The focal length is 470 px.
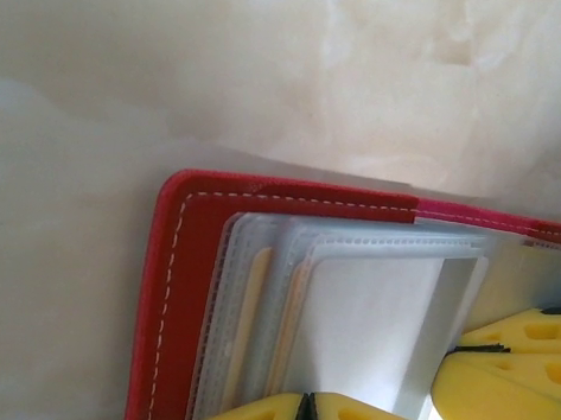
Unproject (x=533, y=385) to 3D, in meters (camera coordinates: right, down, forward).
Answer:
(0.055, 0.038, 0.096)

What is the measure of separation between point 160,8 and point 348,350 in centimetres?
7.5

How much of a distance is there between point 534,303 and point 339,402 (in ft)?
0.292

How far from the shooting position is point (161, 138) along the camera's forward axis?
7.4 cm

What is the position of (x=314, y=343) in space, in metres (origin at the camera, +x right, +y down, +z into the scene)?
(0.007, 0.028, 0.095)

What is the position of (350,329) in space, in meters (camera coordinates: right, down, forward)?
(0.015, 0.026, 0.100)

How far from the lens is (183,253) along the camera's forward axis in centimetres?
7.8

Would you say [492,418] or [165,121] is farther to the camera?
[492,418]

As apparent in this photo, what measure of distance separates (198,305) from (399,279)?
0.046m

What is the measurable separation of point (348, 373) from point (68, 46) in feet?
0.274

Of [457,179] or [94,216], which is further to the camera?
[457,179]

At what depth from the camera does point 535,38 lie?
0.106 metres

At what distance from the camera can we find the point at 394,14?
86 mm

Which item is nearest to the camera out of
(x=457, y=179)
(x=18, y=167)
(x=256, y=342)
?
(x=18, y=167)

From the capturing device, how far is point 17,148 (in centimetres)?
6.5

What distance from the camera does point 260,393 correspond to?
9.0 centimetres

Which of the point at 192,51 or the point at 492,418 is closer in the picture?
the point at 192,51

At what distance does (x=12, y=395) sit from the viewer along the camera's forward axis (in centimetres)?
7.6

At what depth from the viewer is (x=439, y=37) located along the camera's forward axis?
0.093 meters

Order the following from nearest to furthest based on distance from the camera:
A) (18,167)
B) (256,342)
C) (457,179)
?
(18,167)
(256,342)
(457,179)

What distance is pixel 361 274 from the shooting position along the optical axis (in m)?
0.096

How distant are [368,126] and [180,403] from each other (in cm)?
6.4
